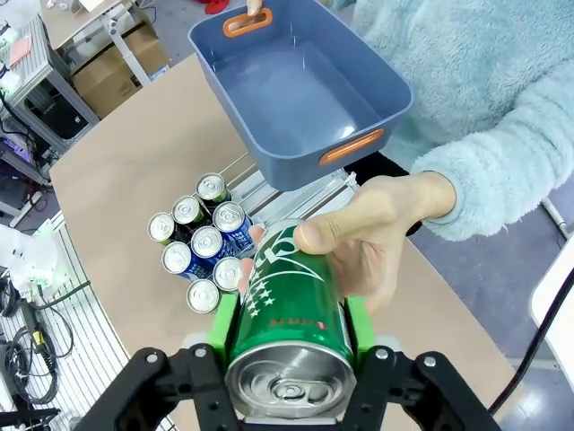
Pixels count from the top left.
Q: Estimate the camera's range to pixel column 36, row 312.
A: 29.9 inches.
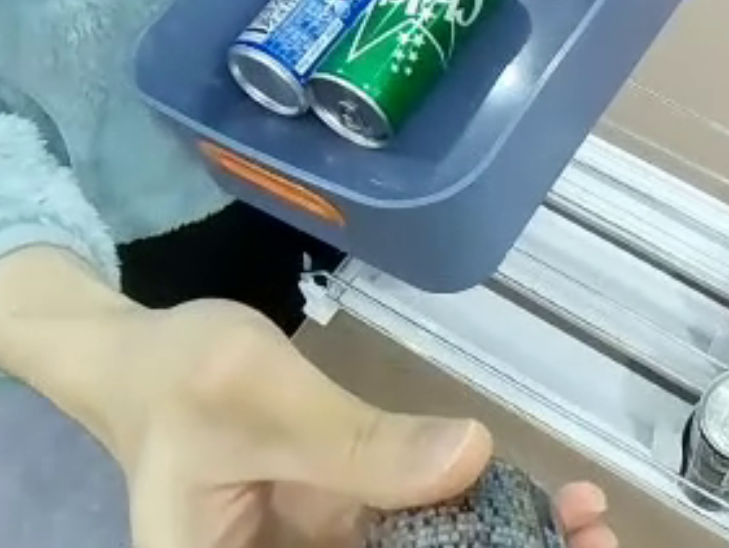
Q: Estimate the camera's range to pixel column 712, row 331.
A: 23.3 inches.
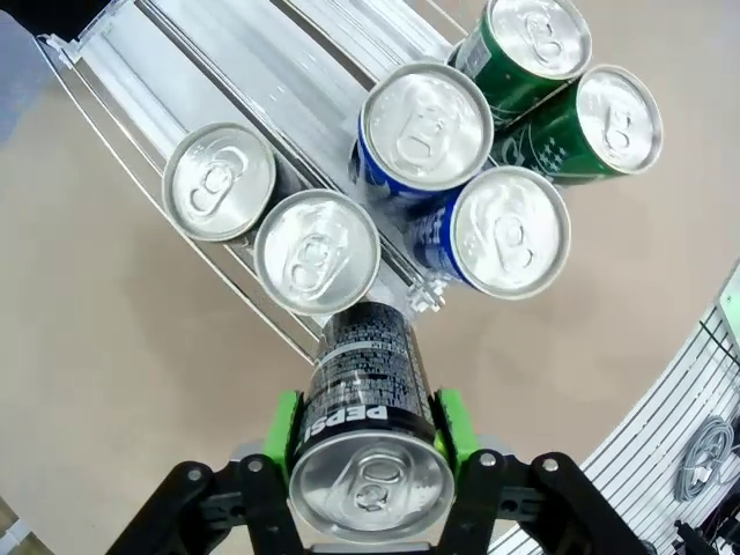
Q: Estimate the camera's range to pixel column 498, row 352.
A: 12.3 inches.
